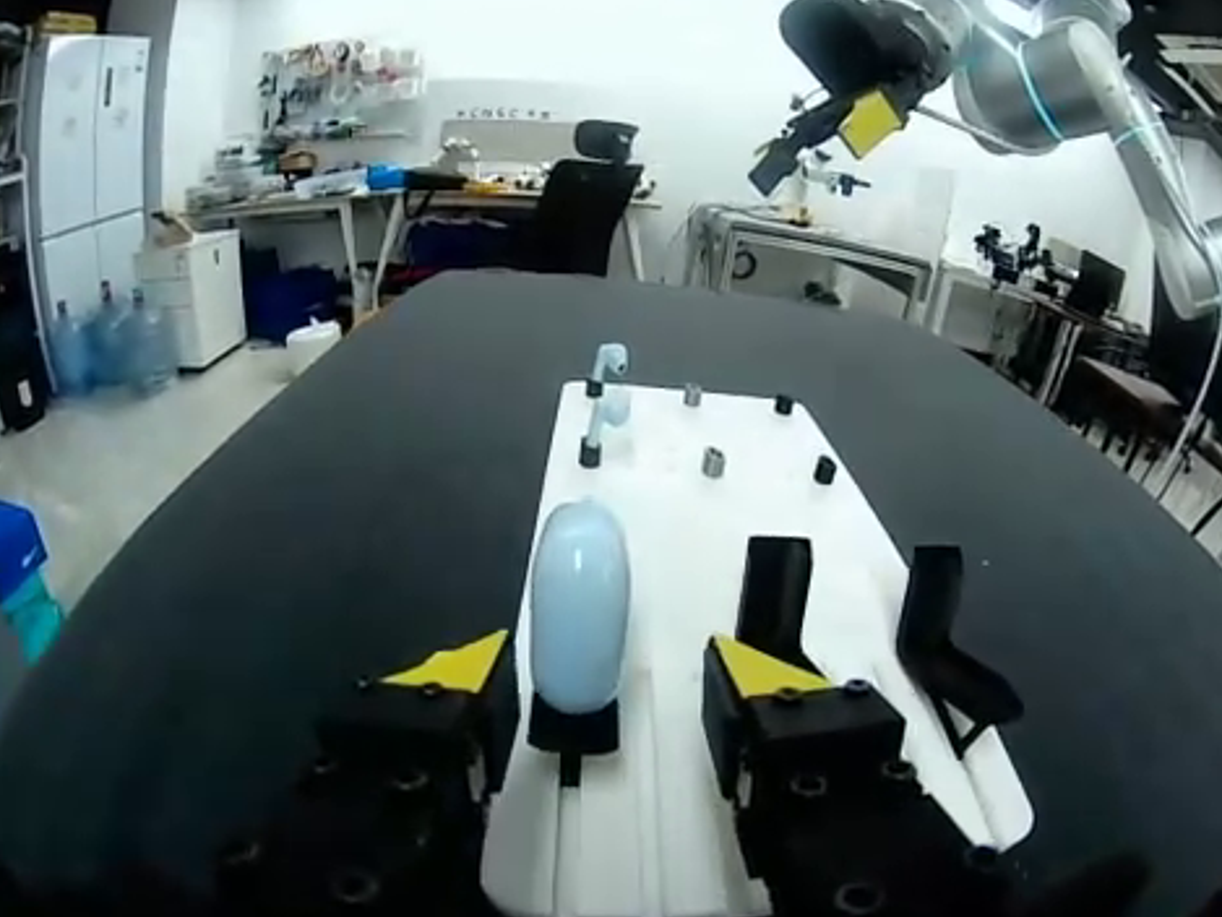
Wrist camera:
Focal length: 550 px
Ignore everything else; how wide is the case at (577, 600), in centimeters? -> Something like 2.2 centimeters.
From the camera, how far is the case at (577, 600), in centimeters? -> 11.4 centimeters from the camera.
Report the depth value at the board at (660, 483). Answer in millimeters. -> The depth is 255 millimeters.
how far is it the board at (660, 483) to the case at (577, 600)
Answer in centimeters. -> Roughly 14.4 centimeters in a straight line.
